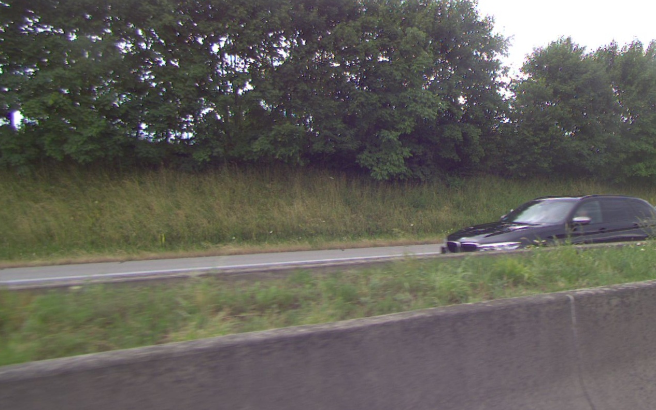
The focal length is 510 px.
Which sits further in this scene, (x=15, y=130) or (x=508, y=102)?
(x=508, y=102)

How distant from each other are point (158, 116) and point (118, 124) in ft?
14.5

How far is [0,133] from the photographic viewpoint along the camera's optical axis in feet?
61.4

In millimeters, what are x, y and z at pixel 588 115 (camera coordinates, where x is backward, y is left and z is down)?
(-28671, -15556, -5079)

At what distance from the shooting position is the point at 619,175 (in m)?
34.1

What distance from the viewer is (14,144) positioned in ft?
60.9

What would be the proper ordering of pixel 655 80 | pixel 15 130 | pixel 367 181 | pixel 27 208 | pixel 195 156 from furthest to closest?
pixel 655 80 → pixel 367 181 → pixel 195 156 → pixel 15 130 → pixel 27 208

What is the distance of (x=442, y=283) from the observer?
341 cm

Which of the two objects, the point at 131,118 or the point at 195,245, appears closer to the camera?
the point at 195,245

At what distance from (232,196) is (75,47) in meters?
8.41

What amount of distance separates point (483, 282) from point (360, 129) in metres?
22.9

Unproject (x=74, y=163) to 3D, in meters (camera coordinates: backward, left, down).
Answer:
(-20.71, 9.56, -1.57)

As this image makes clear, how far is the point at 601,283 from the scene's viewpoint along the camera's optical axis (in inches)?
124

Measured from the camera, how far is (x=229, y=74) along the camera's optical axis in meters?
20.9

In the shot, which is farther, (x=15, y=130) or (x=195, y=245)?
(x=15, y=130)

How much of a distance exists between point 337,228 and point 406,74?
7.81m

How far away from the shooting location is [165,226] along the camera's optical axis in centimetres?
1799

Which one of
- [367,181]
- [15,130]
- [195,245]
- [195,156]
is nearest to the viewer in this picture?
[195,245]

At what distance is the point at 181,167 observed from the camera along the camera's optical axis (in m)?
22.3

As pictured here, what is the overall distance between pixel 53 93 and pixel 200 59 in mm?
5382

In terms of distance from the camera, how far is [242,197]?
818 inches

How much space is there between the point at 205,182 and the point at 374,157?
7.48 metres

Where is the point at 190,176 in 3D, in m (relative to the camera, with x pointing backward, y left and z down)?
(-21.63, 5.53, -1.15)
